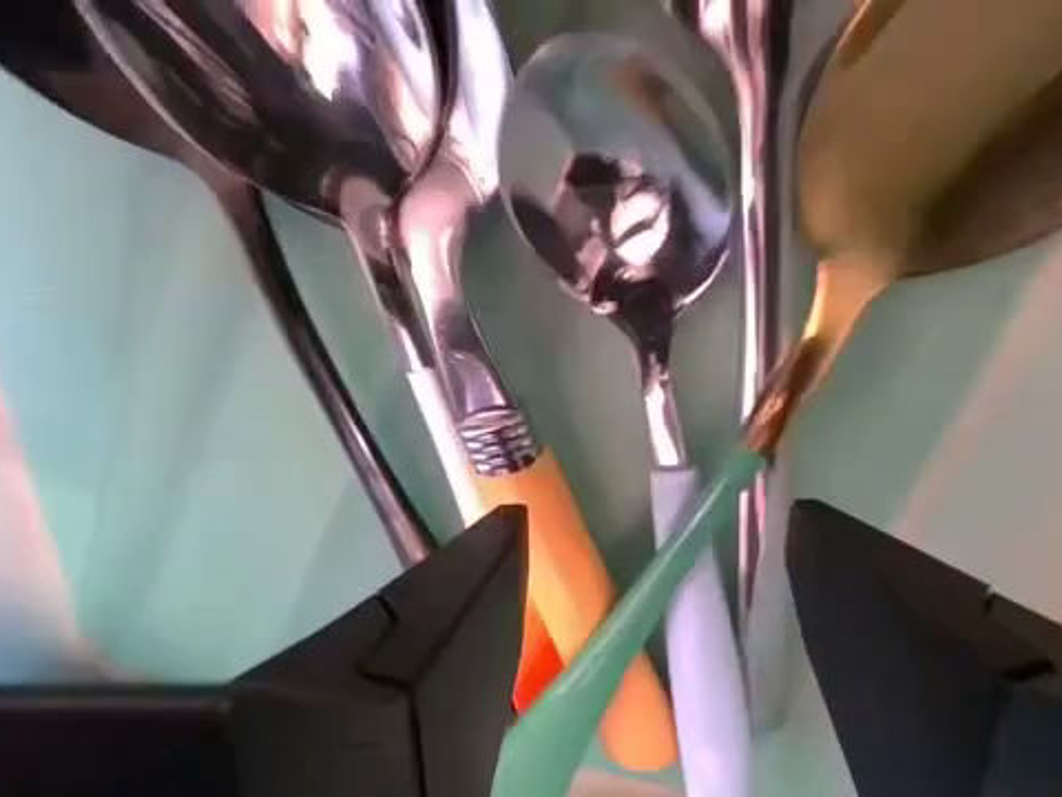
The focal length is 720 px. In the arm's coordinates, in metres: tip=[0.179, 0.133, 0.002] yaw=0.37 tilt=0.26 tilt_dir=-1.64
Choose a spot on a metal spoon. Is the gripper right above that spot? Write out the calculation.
Metal spoon: pixel (36, 40)
Where the gripper would land: (662, 494)
Gap right in the image: about -0.076 m
Gap up in the image: about 0.067 m
Image right, in the arm's axes = (cos(yaw), sin(yaw)) = (cos(0.37), sin(0.37)) = (0.932, 0.362)
Image up, in the arm's axes = (-sin(yaw), cos(yaw)) = (-0.362, 0.932)
Move = gap right * image right + gap up * image up = -0.076 * (0.932, 0.362) + 0.067 * (-0.362, 0.932) = (-0.095, 0.035) m
Target = tip + move = (0.179, 0.133) + (-0.095, 0.035) = (0.084, 0.168) m
Length of the move = sqrt((-0.095)^2 + 0.035^2) = 0.101 m
Lined up (within 0.02 m)? 0.101 >= 0.02, so no
